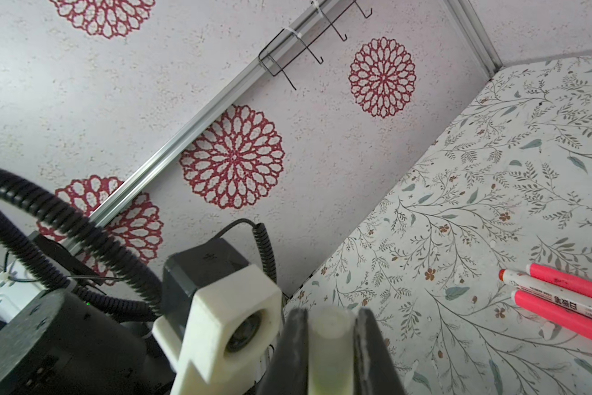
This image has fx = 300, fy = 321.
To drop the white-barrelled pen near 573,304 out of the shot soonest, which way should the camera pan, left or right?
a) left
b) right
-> a
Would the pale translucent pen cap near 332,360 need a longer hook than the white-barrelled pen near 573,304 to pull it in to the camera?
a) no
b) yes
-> a
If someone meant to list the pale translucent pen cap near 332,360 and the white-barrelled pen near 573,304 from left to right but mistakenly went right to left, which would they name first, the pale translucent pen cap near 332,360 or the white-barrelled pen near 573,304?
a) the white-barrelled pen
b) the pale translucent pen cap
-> a
